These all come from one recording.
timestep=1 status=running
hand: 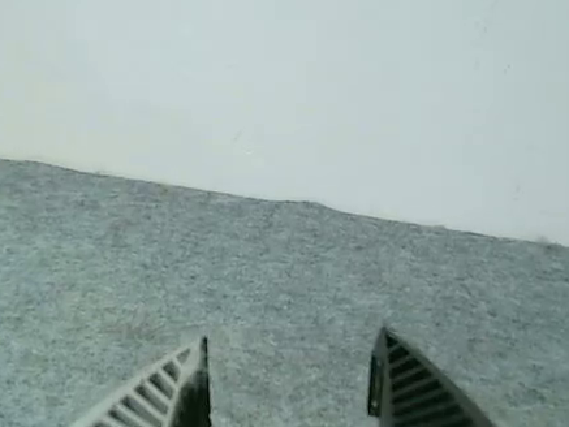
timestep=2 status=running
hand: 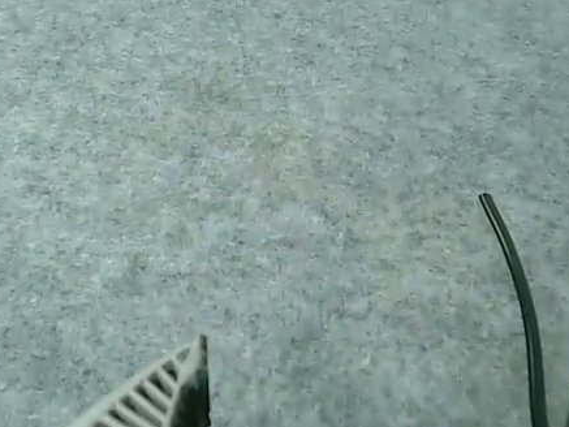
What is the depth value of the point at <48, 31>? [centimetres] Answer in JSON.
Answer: {"result_cm": 29.6}
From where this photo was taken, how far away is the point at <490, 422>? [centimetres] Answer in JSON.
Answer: {"result_cm": 19.5}
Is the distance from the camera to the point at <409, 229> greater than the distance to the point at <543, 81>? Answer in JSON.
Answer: {"result": false}
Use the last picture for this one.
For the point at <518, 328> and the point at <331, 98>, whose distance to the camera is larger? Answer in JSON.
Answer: {"result": "point at <331, 98>"}
